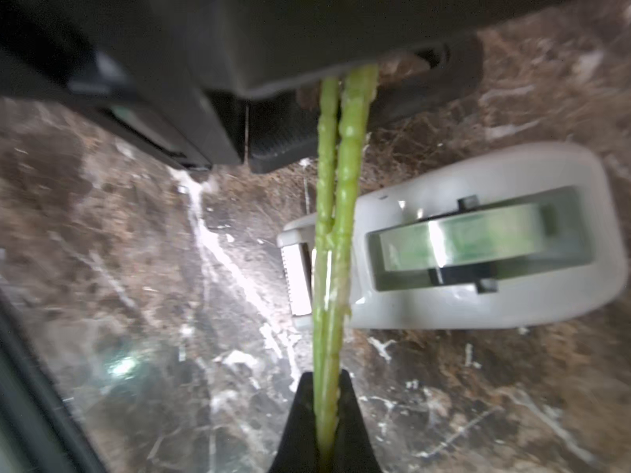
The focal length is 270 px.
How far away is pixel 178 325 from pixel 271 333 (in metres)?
0.061

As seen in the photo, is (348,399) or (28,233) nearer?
(348,399)

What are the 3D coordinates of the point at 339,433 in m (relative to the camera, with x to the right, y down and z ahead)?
(0.006, 0.046, 0.066)

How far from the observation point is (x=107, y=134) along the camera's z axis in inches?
7.06

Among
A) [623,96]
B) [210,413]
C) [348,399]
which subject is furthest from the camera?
[210,413]

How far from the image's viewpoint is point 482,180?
0.085m

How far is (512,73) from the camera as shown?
124 mm

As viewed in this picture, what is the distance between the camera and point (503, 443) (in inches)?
4.88

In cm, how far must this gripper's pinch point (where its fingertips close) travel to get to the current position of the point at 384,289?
3.9

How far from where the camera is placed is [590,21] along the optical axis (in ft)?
0.382

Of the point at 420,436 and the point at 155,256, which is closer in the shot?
the point at 420,436

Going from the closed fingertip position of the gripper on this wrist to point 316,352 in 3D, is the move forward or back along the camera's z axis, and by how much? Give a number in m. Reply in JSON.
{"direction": "back", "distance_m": 0.031}

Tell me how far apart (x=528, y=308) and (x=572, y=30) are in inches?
5.02

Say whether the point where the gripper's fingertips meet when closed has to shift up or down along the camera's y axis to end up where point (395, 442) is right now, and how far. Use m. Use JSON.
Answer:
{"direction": "down", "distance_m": 0.049}

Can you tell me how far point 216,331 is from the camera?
16.0 cm

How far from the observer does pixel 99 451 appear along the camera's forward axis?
0.591 feet

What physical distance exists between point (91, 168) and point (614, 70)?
29.5 centimetres

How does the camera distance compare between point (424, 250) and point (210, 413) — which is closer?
point (424, 250)

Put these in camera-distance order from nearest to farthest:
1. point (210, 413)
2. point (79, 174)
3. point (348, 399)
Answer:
point (348, 399) < point (210, 413) < point (79, 174)

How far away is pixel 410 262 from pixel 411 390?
80mm

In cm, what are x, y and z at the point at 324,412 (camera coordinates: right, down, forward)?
(0.2, 4.0, 6.5)

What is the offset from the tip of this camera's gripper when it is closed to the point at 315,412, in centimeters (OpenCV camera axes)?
(-0.4, -0.9, -2.9)

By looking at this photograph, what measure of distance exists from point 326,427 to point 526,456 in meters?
0.123

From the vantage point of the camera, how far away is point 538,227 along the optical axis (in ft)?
0.252

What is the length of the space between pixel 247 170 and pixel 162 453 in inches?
6.78

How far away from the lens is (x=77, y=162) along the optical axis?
7.29 inches

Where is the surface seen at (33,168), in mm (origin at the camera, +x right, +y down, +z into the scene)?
(-200, -45, 195)
